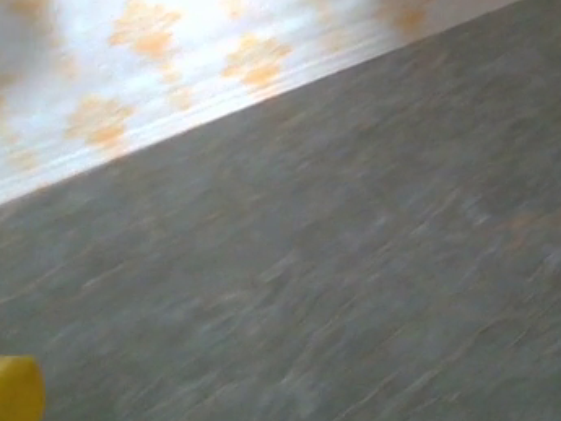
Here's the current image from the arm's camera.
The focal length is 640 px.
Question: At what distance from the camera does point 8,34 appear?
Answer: 51 centimetres.

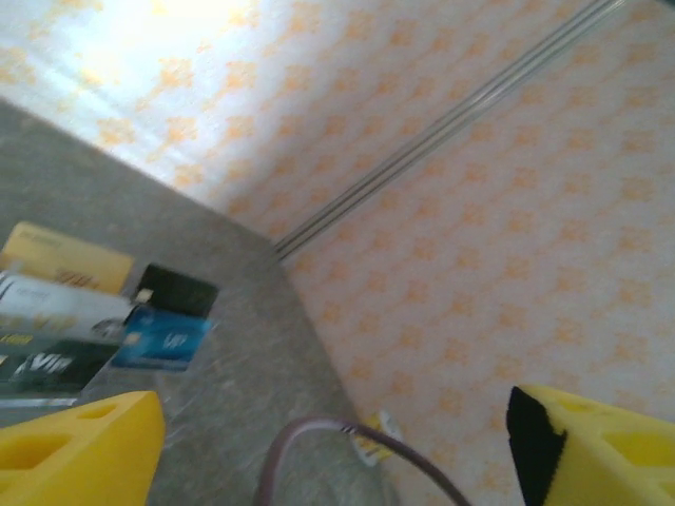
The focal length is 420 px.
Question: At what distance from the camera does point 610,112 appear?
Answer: 78 centimetres.

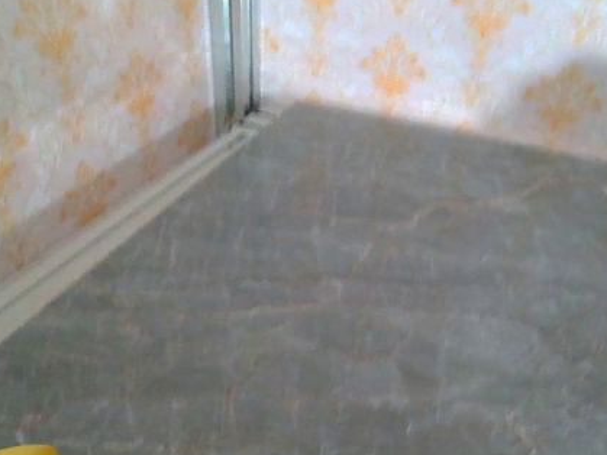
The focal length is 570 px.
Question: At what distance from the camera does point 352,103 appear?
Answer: 53 centimetres.

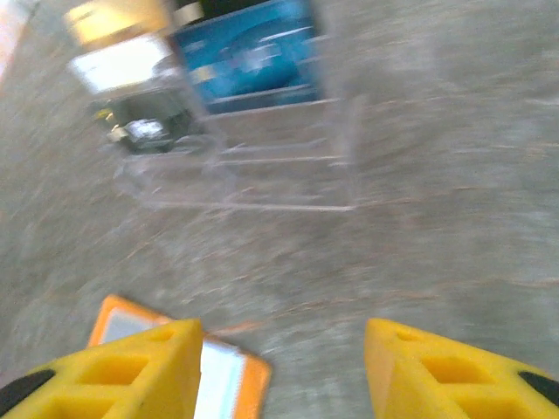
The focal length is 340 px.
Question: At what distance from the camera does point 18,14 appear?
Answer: 67 centimetres.

